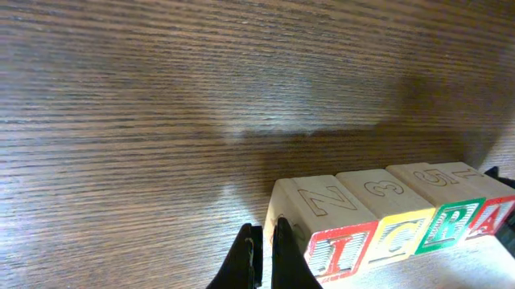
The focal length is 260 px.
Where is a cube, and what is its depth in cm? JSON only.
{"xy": [456, 201], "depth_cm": 10.8}
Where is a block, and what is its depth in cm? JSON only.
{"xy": [333, 223], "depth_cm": 8.9}
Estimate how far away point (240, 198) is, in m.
0.108
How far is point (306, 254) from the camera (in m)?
0.089
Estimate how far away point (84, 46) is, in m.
0.067
